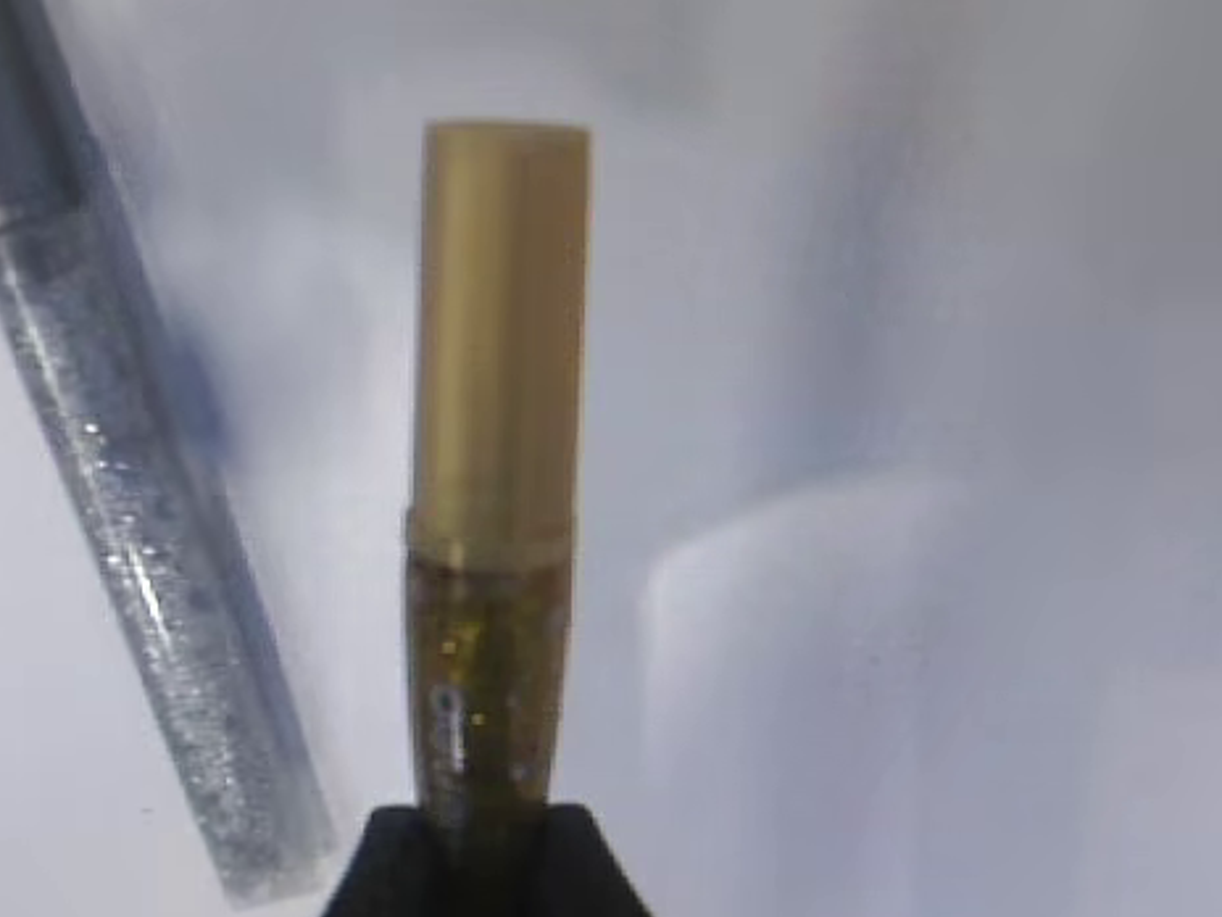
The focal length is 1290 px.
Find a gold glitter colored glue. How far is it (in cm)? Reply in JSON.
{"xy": [506, 220], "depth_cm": 9.2}
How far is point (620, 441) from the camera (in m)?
0.156
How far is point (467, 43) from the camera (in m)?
0.138
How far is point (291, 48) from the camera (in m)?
0.142
